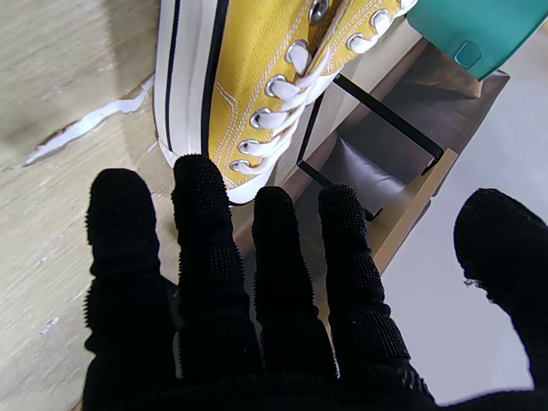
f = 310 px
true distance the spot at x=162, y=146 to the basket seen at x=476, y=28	411 millimeters.
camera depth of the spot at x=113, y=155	161 millimeters.
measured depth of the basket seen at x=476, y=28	373 millimeters.
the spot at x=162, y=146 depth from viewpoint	176 millimeters.
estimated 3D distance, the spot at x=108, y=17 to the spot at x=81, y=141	54 millimeters.
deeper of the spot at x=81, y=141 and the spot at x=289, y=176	The spot at x=289, y=176.
